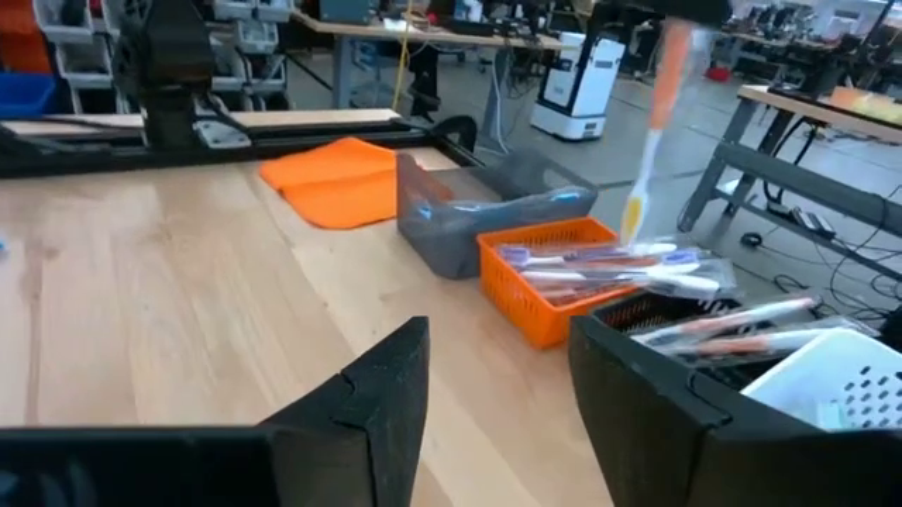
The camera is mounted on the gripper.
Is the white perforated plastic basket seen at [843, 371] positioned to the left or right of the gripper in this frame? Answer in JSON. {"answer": "right"}
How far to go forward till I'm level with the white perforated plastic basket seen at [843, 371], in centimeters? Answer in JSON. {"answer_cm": 19.2}
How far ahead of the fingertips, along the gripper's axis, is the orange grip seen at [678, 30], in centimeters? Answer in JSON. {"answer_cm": 14.5}
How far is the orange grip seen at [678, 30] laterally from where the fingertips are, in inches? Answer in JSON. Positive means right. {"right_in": 3.8}
